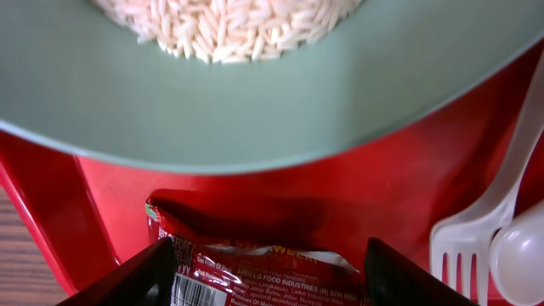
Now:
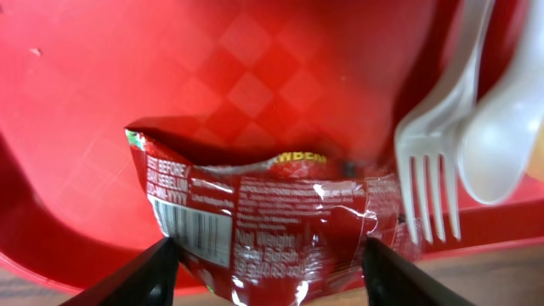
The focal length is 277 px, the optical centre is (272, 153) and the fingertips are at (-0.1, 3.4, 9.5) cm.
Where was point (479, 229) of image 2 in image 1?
out of view
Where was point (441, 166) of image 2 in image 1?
[474, 264]
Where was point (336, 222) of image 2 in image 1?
out of view
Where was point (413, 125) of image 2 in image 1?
[451, 227]
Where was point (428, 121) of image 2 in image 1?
[466, 226]
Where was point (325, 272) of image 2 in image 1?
out of view
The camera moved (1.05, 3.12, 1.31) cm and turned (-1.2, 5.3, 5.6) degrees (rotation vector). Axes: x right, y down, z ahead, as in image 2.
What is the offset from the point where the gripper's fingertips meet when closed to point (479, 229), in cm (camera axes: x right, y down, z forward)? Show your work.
In image 1: out of view, so can't triangulate
Depth ≈ 13.0 cm
Right of the camera ≈ 9.9 cm
Down from the camera ≈ 3.6 cm
Offset = (right, down, depth) - fingertips = (9.9, 3.6, 13.0) - (-0.1, 3.4, 9.5) = (10.0, 0.2, 3.5) cm
Would the fingertips close on that exact spot? no
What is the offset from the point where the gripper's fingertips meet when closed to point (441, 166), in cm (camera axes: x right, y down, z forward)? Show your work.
In image 1: (474, 264)
Lens distortion: small
Without the rotation = (474, 264) rotated by (1.2, -5.3, -5.6) degrees = (445, 233)
Parallax in y = 233 - 166 = 67 px
Pixels from centre = 233 - 153 = 80 px
Depth = (focal length * move down - pixels from centre * move ahead) / parallax = (277 * 3.12 - 80 * 1.31) / 67 = (864.24 - 104.8) / 67 = 759.44 / 67 = 11.3 cm
Right of the camera = (x - centre x) * depth / focal length = (441 - 272) * 11.3 / 277 = 6.9 cm
Down from the camera = (y - centre y) * depth / focal length = (166 - 153) * 11.3 / 277 = 0.5 cm
Offset = (right, down, depth) - fingertips = (6.9, 0.5, 11.3) - (-0.1, 3.4, 9.5) = (7.0, -2.9, 1.8) cm
Would the fingertips close on that exact spot? no
